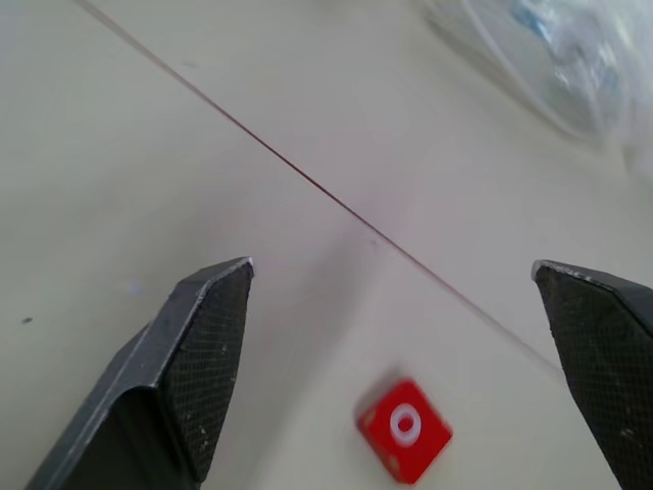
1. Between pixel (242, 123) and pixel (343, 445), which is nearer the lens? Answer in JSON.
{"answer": "pixel (343, 445)"}
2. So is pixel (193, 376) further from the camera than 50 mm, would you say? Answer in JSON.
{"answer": true}
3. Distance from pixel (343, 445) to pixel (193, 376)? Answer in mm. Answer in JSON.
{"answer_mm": 95}
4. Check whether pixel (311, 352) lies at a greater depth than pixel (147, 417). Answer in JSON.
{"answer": true}
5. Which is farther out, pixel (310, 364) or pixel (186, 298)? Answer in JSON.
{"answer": "pixel (310, 364)"}
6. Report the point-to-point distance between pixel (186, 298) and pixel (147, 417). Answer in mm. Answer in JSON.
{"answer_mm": 20}
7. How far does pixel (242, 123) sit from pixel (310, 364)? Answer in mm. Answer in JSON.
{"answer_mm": 118}
